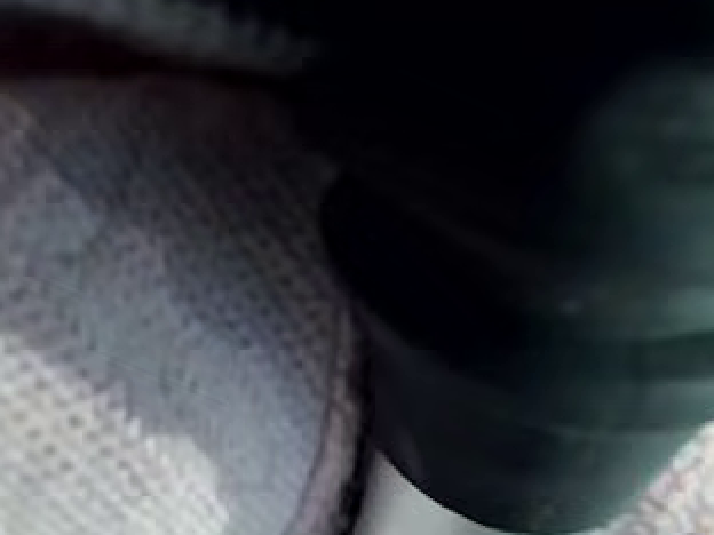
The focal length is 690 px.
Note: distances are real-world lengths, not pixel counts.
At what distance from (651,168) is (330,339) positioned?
0.122 feet

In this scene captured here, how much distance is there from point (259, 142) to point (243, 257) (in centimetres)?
1.4

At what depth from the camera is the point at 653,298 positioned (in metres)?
0.075

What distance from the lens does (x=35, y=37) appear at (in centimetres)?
8.0

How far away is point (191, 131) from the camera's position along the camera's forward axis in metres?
0.081

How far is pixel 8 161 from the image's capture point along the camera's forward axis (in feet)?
0.255

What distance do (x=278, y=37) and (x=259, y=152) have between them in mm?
13

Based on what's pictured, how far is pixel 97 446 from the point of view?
8.2 centimetres

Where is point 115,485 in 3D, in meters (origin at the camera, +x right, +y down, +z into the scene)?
(-0.031, 0.028, 0.083)

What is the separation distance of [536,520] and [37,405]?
2.34 inches

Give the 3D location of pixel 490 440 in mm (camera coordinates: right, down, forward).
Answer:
(14, 18, 74)

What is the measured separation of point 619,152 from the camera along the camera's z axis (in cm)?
6.6

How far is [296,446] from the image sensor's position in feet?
0.272

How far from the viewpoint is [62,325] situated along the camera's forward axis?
0.076 metres

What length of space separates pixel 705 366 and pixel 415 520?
0.116 ft

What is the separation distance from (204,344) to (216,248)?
0.012m

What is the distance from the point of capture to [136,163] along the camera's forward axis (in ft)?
0.266

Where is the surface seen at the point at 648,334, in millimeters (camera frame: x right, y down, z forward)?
(30, 7, 79)
